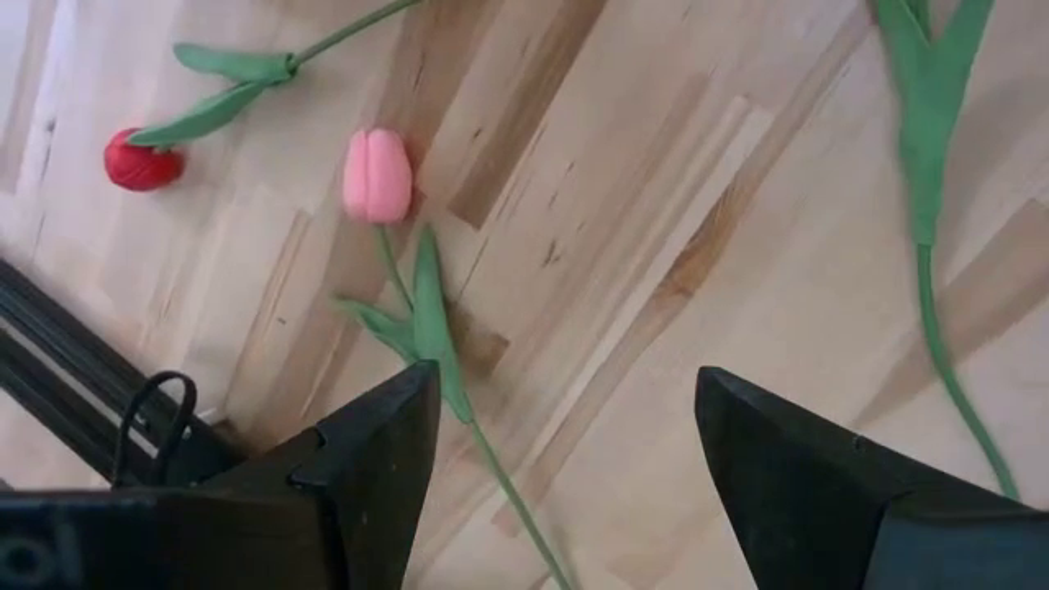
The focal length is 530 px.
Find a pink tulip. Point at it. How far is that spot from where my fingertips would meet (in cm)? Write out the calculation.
Where the fingertips would meet: pixel (577, 392), depth ~ 11.0 cm
Pink tulip: pixel (377, 172), depth ~ 25.1 cm
Ahead = object depth - fingertip depth = 25.1 - 11.0 = 14.1 cm
Right of the fingertips ~ -8.1 cm
Down from the fingertips ~ -7.9 cm
Straight-line distance = sqrt(ahead**2 + right**2 + down**2) = sqrt(14.1**2 + (-8.1)**2 + (-7.9)**2) = 18.1 cm
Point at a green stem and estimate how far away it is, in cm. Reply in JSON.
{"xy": [930, 322], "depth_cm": 21.7}
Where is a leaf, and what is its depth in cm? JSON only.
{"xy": [220, 107], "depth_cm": 28.9}
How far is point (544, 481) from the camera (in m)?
0.284
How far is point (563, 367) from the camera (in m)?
0.270
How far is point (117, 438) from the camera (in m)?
0.365
